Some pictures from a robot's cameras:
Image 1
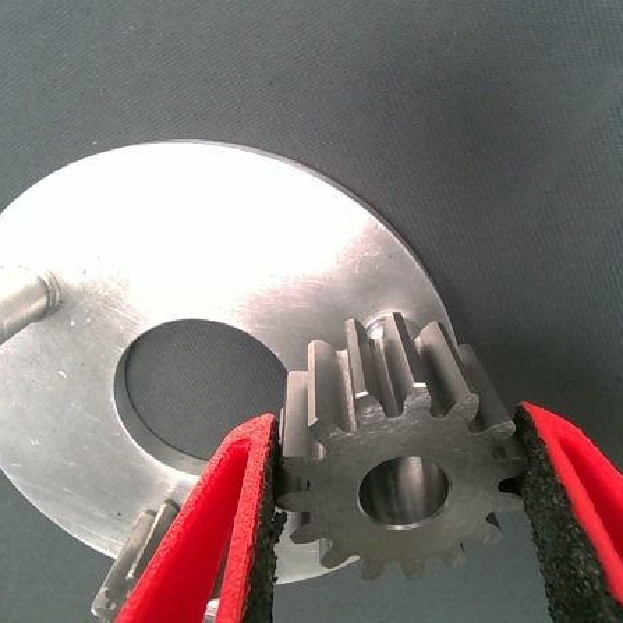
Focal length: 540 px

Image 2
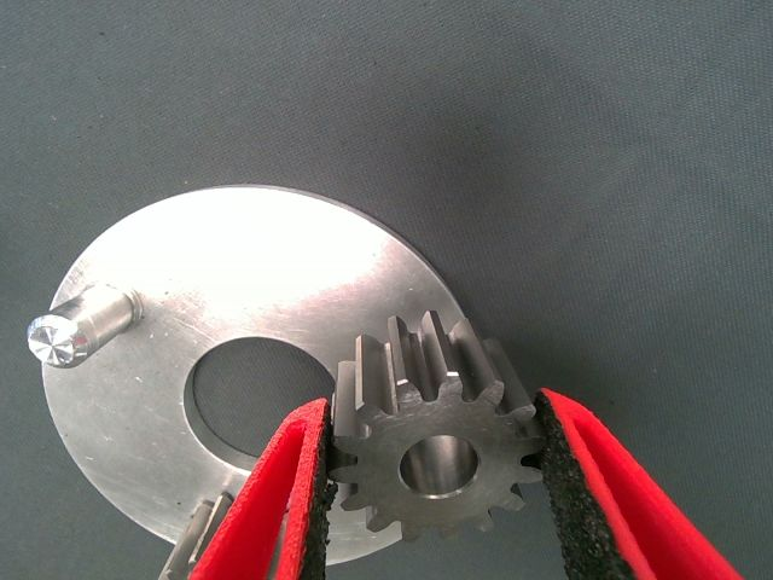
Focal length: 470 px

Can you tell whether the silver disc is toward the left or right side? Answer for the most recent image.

left

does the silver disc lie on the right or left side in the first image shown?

left

